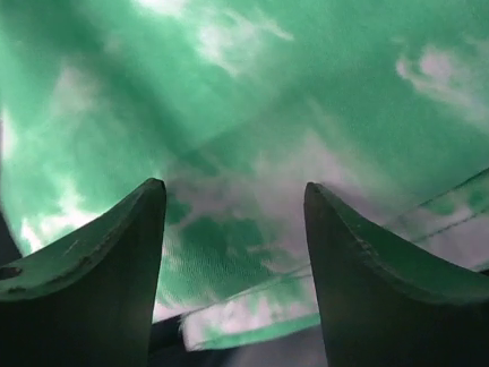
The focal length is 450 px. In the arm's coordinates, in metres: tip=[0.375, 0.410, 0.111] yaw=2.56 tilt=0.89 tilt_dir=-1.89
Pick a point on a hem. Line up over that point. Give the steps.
Hem: at (268, 306)
Where the gripper would land: (242, 190)
Gap right in the image: about 0.007 m
Gap up in the image: about -0.044 m
Image right, in the arm's axes = (cos(yaw), sin(yaw)) = (cos(2.56), sin(2.56)) = (-0.836, 0.549)
Image up, in the arm's axes = (-sin(yaw), cos(yaw)) = (-0.549, -0.836)
Move = gap right * image right + gap up * image up = 0.007 * (-0.836, 0.549) + (-0.044) * (-0.549, -0.836) = (0.018, 0.041) m
New position = tip + move = (0.375, 0.410) + (0.018, 0.041) = (0.393, 0.451) m
Length of the move = sqrt(0.018^2 + 0.041^2) = 0.045 m
Lined up already (within 0.02 m)? 0.045 >= 0.02, so no
